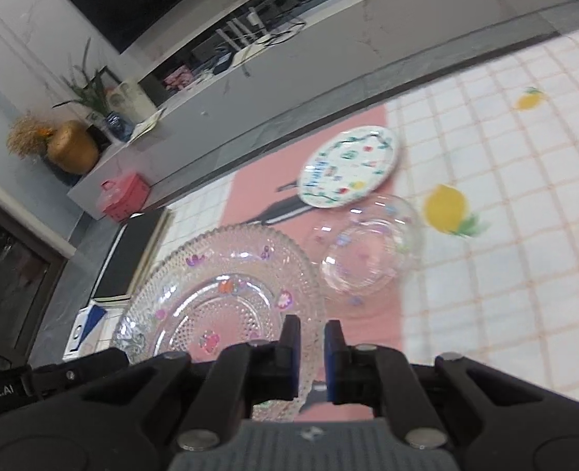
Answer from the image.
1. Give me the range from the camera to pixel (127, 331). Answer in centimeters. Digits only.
21.5
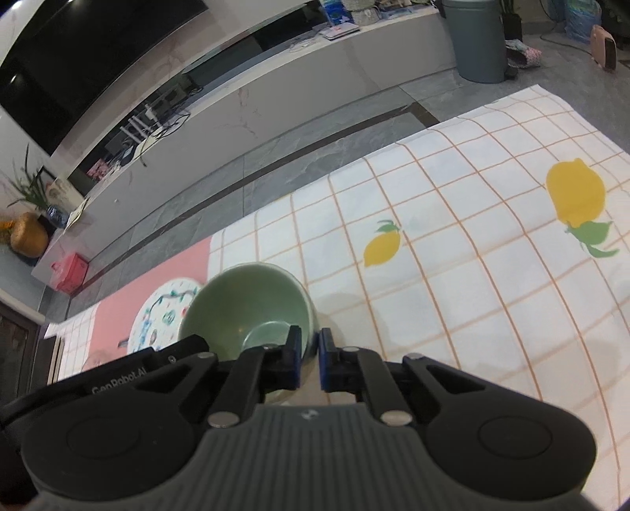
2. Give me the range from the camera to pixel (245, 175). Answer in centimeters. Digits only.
123.0
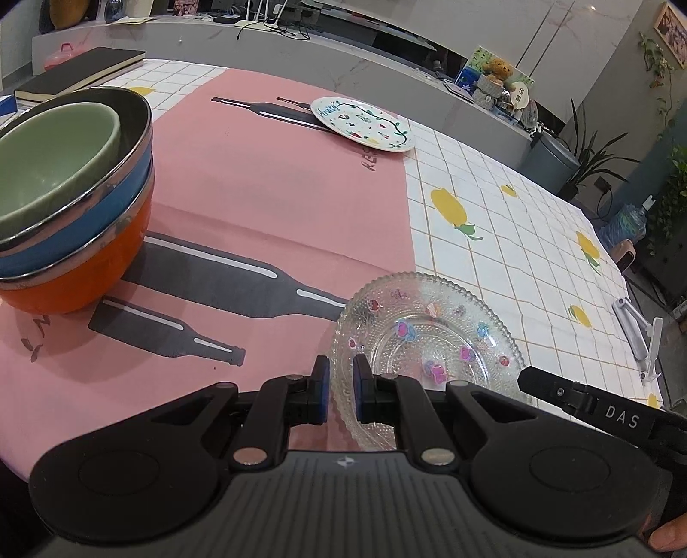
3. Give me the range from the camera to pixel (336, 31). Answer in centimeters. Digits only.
129.0
